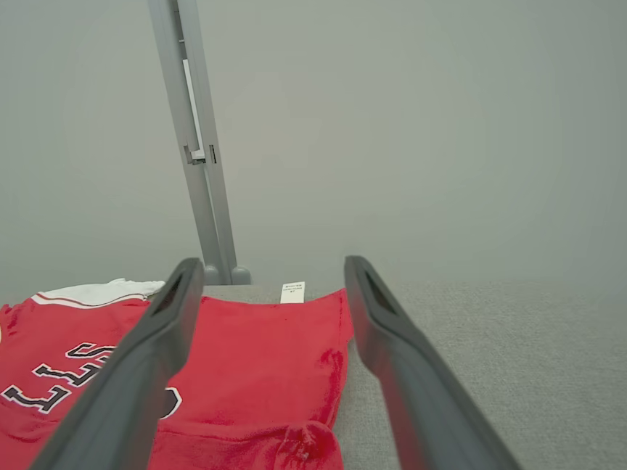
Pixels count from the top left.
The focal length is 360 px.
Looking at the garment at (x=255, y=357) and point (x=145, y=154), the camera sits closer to the garment at (x=255, y=357).
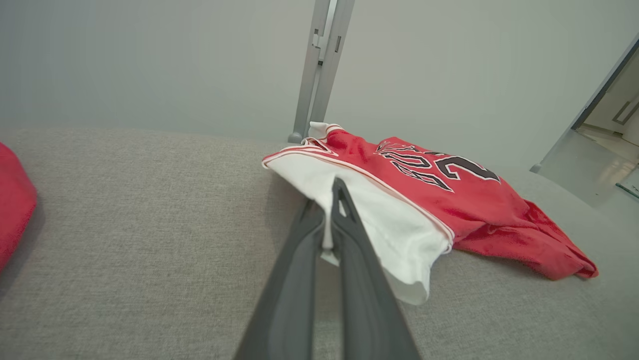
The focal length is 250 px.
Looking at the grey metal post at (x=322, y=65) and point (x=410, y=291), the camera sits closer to point (x=410, y=291).
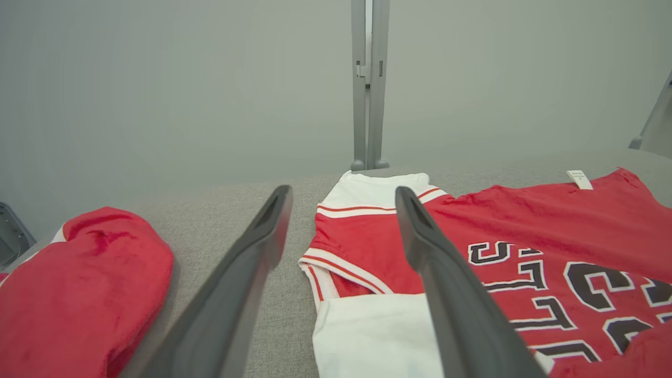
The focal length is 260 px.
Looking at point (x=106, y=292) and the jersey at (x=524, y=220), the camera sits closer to point (x=106, y=292).
